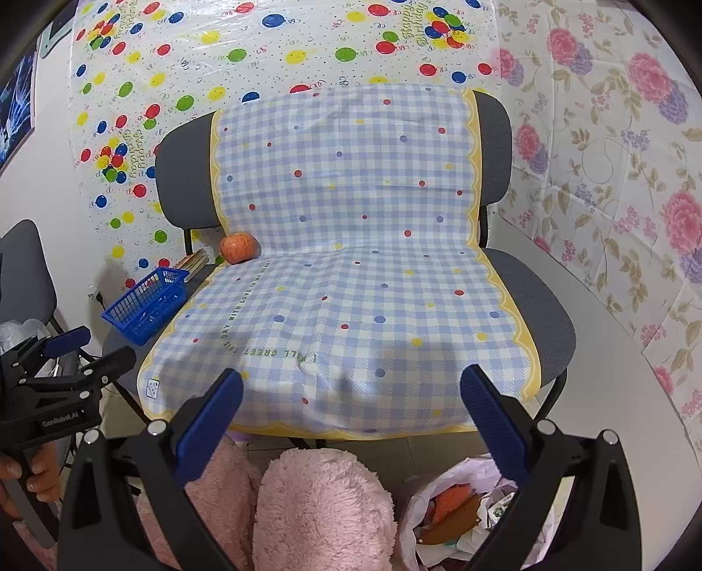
### Tell me the distance from the viewpoint to the surface at column 476, row 171. Round it. Tell me briefly.
It's 47cm away.

### Tell me the distance from the camera to the white plastic trash bag seen at column 456, row 514. Round it. Tell me briefly.
It's roughly 34cm from the lens.

### Length of the straight line joining the surface at column 476, row 171 and the gingham-covered grey chair seen at column 540, row 303? Round it. Tell me briefly.
I get 30cm.

### How far back is the round red apple seen at column 238, row 248 relative to the gingham-covered grey chair seen at column 540, row 303, as seen by the camera? Round it. Tell me briefly.
The gap is 18cm.

